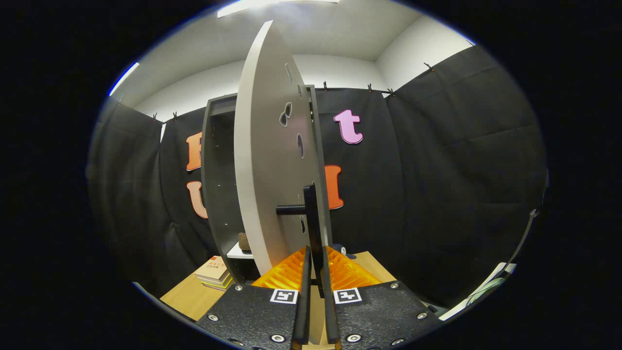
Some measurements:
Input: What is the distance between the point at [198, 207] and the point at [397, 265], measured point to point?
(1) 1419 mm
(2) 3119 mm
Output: (1)
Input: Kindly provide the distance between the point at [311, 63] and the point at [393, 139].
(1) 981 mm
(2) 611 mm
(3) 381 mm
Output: (1)
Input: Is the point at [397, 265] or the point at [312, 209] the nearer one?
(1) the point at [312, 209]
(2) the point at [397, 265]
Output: (1)
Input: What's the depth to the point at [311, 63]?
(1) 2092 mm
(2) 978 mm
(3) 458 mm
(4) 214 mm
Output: (2)
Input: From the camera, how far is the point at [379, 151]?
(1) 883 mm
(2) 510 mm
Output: (1)
